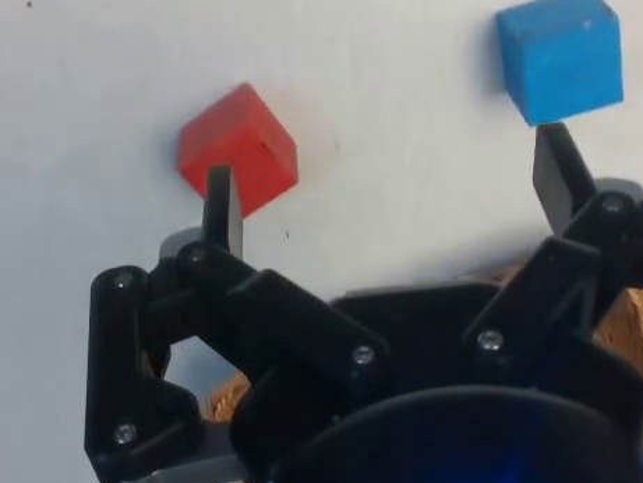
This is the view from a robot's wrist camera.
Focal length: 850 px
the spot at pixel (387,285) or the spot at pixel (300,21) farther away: The spot at pixel (387,285)
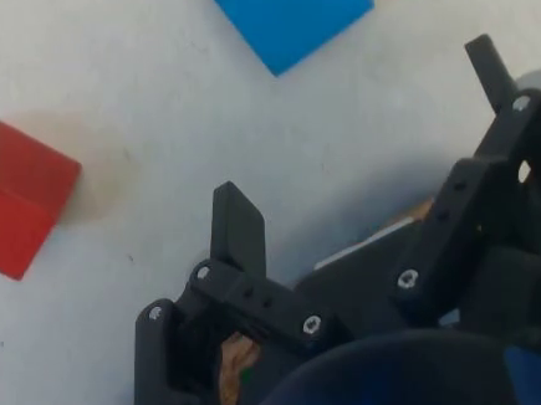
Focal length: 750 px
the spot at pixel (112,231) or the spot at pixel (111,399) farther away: The spot at pixel (111,399)
